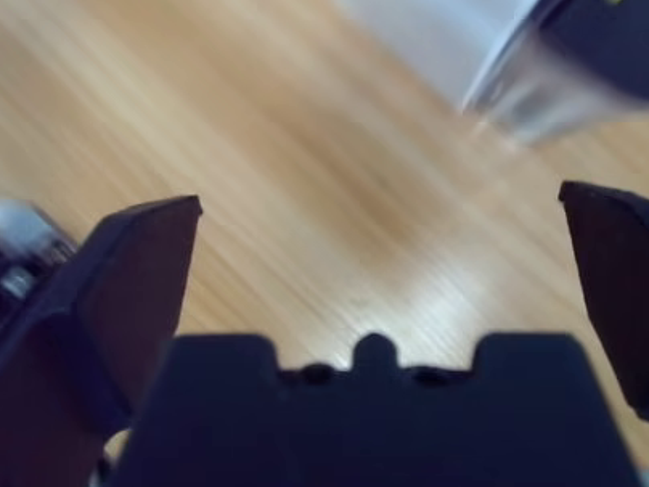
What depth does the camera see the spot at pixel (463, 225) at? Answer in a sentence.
Along the camera's viewing axis, the spot at pixel (463, 225) is 33.3 cm out.

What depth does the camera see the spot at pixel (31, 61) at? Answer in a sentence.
Along the camera's viewing axis, the spot at pixel (31, 61) is 37.7 cm out.

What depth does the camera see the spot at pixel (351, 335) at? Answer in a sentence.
Along the camera's viewing axis, the spot at pixel (351, 335) is 35.2 cm out.

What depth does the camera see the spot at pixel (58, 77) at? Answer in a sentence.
Along the camera's viewing axis, the spot at pixel (58, 77) is 37.4 cm out.

